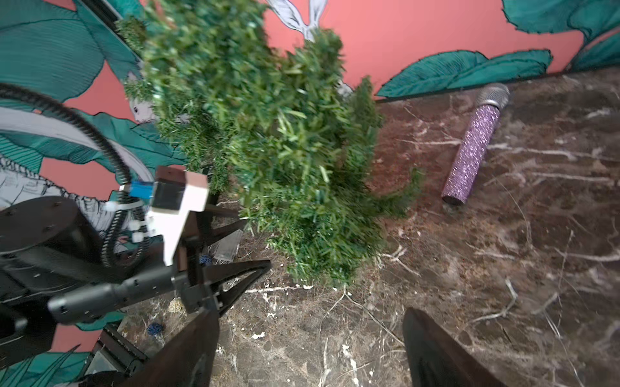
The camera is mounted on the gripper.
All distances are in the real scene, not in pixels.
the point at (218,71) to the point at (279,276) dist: 41.5 cm
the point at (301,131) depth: 16.8 cm
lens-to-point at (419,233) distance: 39.4 cm
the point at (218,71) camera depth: 12.8 cm
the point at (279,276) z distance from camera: 47.4 cm
